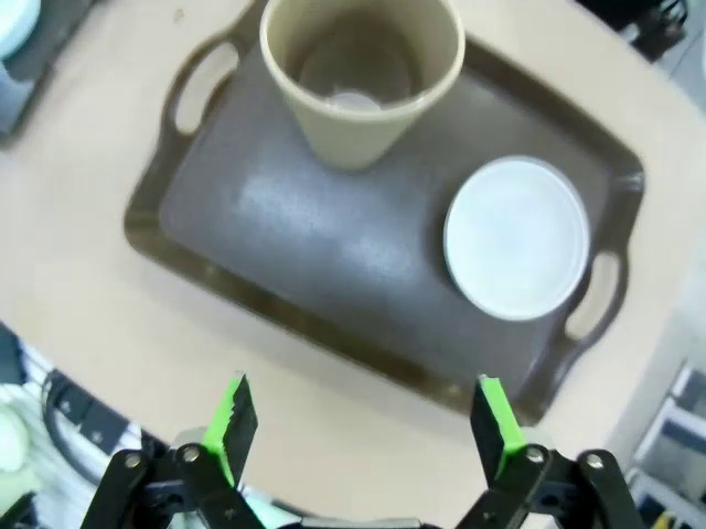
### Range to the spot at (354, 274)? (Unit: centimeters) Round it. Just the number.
31

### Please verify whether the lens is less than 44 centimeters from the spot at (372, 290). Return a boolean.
True

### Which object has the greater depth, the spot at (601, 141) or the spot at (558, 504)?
spot at (601, 141)

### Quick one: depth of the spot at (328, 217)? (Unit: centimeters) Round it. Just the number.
31

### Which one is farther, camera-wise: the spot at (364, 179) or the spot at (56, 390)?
spot at (56, 390)

